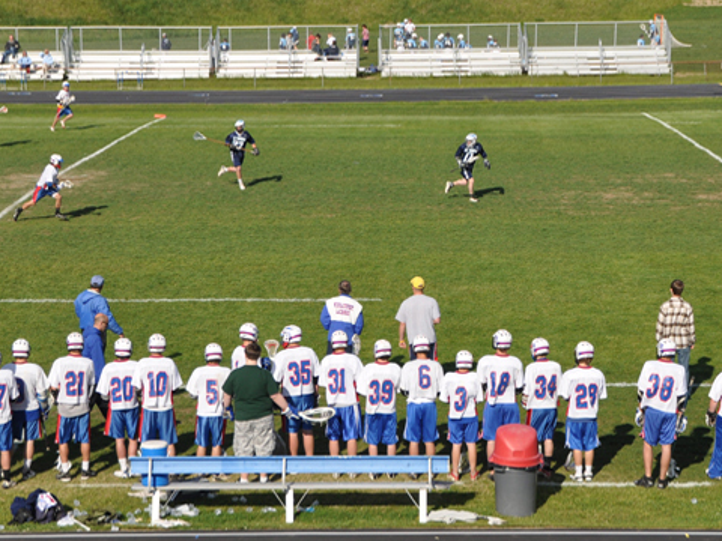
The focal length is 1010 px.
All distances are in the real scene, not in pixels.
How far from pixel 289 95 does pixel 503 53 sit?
12.9 meters

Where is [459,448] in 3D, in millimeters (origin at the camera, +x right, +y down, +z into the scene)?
(1361, 2461, 13870)

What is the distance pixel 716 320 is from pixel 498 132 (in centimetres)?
1837

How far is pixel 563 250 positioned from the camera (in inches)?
975

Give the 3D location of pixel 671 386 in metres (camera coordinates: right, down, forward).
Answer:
(4.02, 1.51, 12.99)

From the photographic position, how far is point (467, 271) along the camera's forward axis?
2336cm

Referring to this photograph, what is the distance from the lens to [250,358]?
12983mm

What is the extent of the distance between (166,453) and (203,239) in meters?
13.2

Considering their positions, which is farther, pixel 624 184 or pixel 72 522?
pixel 624 184

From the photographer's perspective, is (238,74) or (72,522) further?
(238,74)

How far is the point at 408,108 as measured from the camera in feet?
142

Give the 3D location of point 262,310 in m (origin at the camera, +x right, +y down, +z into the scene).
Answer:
(-2.03, 0.82, 20.88)

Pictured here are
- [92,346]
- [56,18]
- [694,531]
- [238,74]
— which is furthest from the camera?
[56,18]

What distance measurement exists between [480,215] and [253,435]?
15837 millimetres

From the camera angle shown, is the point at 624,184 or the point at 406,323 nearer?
the point at 406,323

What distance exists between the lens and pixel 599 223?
26.8 metres

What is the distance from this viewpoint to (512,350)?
18.6m

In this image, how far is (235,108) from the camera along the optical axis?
145 ft

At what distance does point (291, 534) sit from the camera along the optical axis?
481 inches

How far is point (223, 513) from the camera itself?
42.0 ft

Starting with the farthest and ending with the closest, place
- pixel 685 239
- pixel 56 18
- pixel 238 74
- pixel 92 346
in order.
pixel 56 18, pixel 238 74, pixel 685 239, pixel 92 346

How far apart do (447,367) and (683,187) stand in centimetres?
1482

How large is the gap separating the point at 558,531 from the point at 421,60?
146 feet
